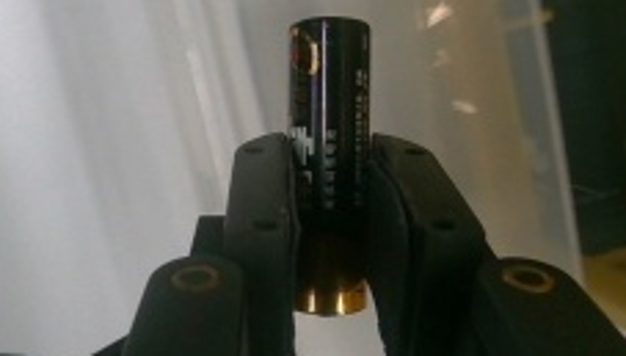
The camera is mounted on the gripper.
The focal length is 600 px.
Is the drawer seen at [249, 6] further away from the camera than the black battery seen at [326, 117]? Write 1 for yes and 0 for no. 1
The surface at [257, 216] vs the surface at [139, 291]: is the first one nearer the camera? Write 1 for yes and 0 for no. 1
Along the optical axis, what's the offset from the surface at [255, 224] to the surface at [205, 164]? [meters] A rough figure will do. 0.14
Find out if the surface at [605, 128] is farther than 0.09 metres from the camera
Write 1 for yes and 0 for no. 1
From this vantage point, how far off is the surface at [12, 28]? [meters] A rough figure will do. 0.20
